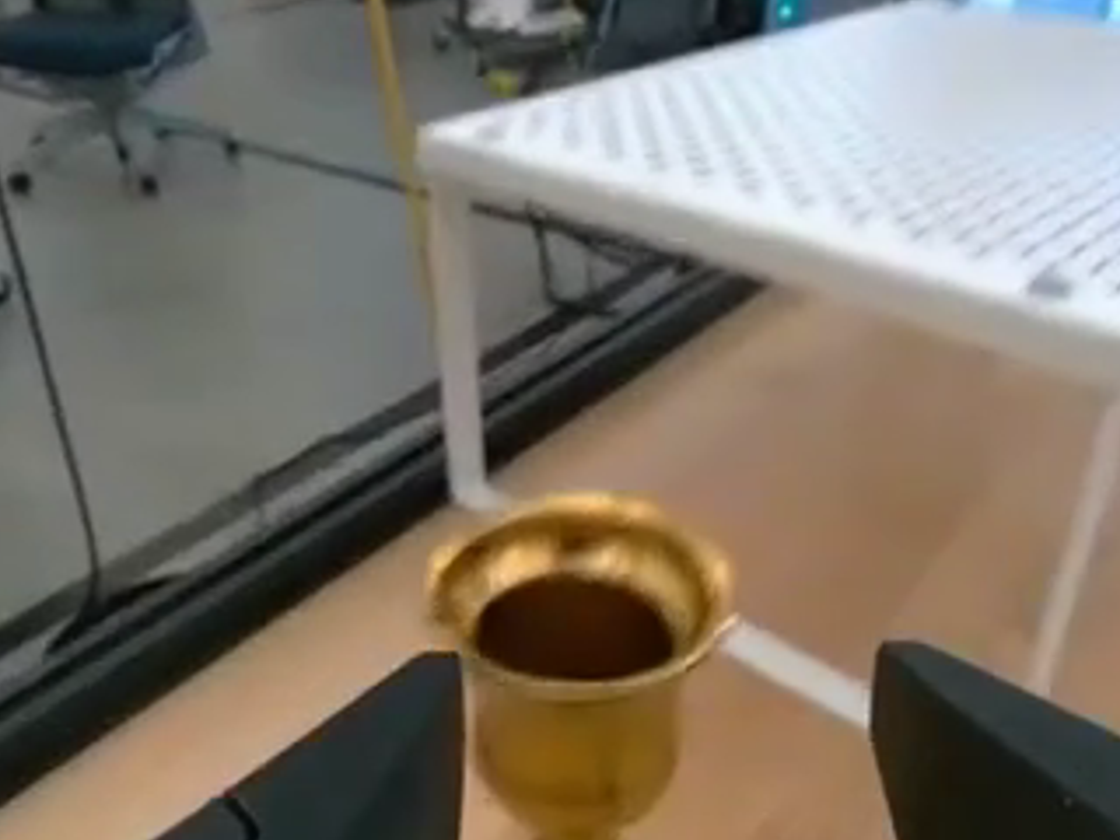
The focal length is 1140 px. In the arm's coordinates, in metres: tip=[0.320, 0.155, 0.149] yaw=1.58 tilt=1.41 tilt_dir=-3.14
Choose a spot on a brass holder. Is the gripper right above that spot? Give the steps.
Brass holder: pixel (582, 596)
Going straight down, the gripper lands at: (659, 693)
Error right in the picture ≈ -0.008 m
Error up in the picture ≈ 0.015 m
Picture right, in the arm's axes = (cos(yaw), sin(yaw)) = (cos(1.58), sin(1.58)) = (-0.009, 1.000)
Picture up, in the arm's axes = (-sin(yaw), cos(yaw)) = (-1.000, -0.009)
Move = error right · picture right + error up · picture up = -0.008 · (-0.009, 1.000) + 0.015 · (-1.000, -0.009) = (-0.015, -0.008) m
Goal = tip + move = (0.320, 0.155) + (-0.015, -0.008) = (0.305, 0.147) m
Length of the move = √((-0.015)² + (-0.008)²) = 0.017 m
Lined up (within 0.02 m)? 0.017 < 0.02, so yes
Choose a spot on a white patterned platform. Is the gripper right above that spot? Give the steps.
White patterned platform: pixel (1030, 180)
Going straight down, the gripper lands at: (659, 693)
Error right in the picture ≈ 0.114 m
Error up in the picture ≈ 0.212 m
Picture right, in the arm's axes = (cos(yaw), sin(yaw)) = (cos(1.58), sin(1.58)) = (-0.009, 1.000)
Picture up, in the arm's axes = (-sin(yaw), cos(yaw)) = (-1.000, -0.009)
Move = error right · picture right + error up · picture up = 0.114 · (-0.009, 1.000) + 0.212 · (-1.000, -0.009) = (-0.213, 0.112) m
Goal = tip + move = (0.320, 0.155) + (-0.213, 0.112) = (0.107, 0.267) m
Length of the move = √((-0.213)² + 0.112²) = 0.241 m
Lined up (within 0.02 m)? 0.241 ≥ 0.02, so no
